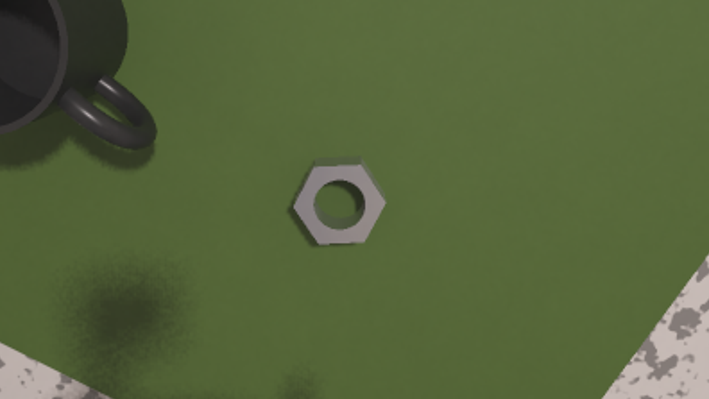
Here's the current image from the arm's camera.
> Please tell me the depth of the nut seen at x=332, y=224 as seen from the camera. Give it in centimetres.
About 39.2cm
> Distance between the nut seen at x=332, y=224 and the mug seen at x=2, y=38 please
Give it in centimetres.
About 17.9cm
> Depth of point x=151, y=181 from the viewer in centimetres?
About 40.0cm
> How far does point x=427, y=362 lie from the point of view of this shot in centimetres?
About 42.7cm
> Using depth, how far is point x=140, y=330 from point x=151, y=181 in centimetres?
About 8.1cm
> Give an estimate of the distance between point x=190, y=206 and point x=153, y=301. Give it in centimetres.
About 5.6cm
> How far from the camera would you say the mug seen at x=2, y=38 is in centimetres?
About 37.8cm
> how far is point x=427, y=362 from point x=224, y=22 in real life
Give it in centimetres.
About 20.4cm
